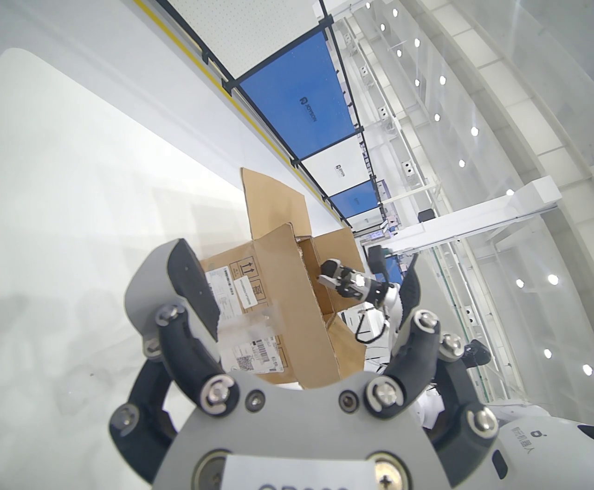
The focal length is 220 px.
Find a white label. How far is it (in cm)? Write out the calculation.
Location: (246, 295)
Edge pixels: (240, 277), (250, 307)
Span in pixels = sqrt((250 - 240)^2 + (307 - 277)^2) = 32 px
Actual span ≈ 4.6 cm
Distance = focal length * actual span / span in pixels = 220 * 4.6 / 32 = 31.6 cm
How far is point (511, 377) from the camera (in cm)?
529.8
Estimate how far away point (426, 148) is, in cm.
630.7
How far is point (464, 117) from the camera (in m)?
5.034
